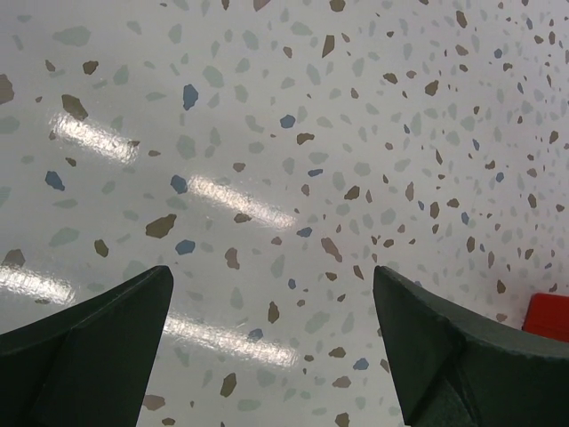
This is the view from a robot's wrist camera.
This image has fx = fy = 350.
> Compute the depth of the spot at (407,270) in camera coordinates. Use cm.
37.5 cm
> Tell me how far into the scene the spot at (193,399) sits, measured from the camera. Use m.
0.284 m
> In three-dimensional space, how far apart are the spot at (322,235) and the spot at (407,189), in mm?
115 mm
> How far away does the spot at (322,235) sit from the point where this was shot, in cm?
33.3 cm
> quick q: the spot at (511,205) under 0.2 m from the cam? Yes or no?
no
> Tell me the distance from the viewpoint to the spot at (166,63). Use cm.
27.8 cm
